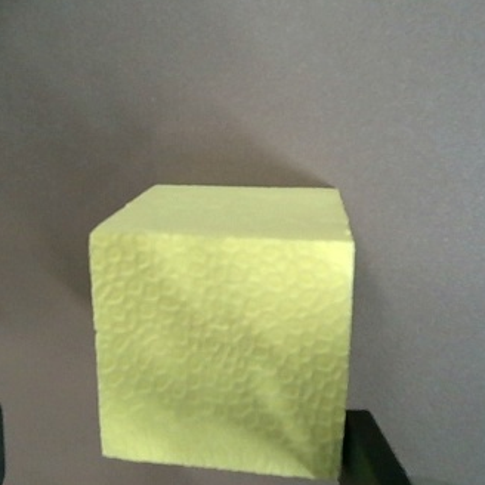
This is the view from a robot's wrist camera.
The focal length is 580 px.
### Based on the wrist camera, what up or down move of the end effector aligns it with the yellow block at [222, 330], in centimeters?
4.2 centimeters up.

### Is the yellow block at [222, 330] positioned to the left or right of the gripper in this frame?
Right.

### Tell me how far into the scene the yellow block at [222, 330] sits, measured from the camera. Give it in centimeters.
12.6 centimeters.

